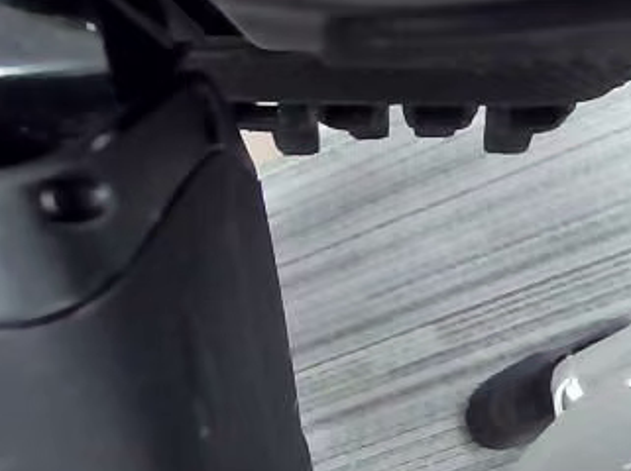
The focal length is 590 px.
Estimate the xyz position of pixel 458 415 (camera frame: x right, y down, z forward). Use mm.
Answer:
(142, 178, 574)

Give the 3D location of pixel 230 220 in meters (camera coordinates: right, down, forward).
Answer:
(-0.010, -0.002, 0.072)

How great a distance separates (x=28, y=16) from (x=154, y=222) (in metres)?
0.022

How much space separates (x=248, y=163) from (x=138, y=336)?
3.3cm

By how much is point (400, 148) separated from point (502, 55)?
611 millimetres

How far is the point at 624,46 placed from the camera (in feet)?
0.198

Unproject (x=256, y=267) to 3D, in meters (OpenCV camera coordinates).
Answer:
(-0.008, 0.005, 0.081)

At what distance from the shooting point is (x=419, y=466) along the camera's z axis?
57.9cm

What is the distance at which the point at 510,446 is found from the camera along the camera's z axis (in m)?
0.535

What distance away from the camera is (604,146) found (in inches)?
22.87

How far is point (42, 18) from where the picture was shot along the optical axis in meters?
0.057

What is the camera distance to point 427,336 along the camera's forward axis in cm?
60.3

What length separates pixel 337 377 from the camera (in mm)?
631

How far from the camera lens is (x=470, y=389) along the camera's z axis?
57.4 cm

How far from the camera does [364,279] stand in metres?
0.642

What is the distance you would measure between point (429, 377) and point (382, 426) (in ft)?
0.231

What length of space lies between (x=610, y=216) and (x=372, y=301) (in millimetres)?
252

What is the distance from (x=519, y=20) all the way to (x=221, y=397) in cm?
5.0
